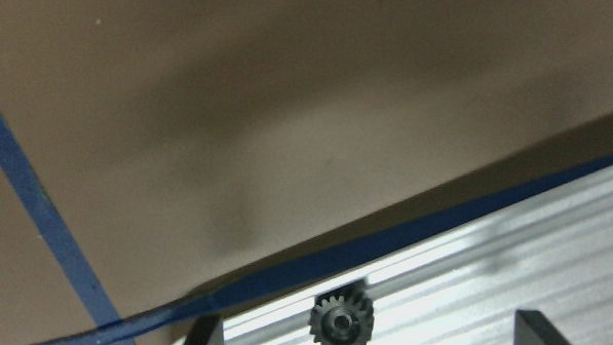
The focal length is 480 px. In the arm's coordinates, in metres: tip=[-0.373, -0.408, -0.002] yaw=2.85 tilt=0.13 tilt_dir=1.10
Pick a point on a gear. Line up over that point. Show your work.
Gear: pixel (341, 321)
Spot straight below the gripper: (365, 323)
Error right in the image ≈ -0.008 m
Error up in the image ≈ -0.001 m
Image right, in the arm's axes = (cos(yaw), sin(yaw)) = (cos(2.85), sin(2.85)) = (-0.958, 0.287)
Image up, in the arm's axes = (-sin(yaw), cos(yaw)) = (-0.287, -0.958)
Move = error right × image right + error up × image up = -0.008 × (-0.958, 0.287) + (-0.001) × (-0.287, -0.958) = (0.008, -0.001) m
New position = tip + move = (-0.373, -0.408) + (0.008, -0.001) = (-0.365, -0.409) m
Distance to move = √(0.008² + (-0.001)²) = 0.008 m
Lined up before moving (within 0.02 m)? 0.008 < 0.02, so yes
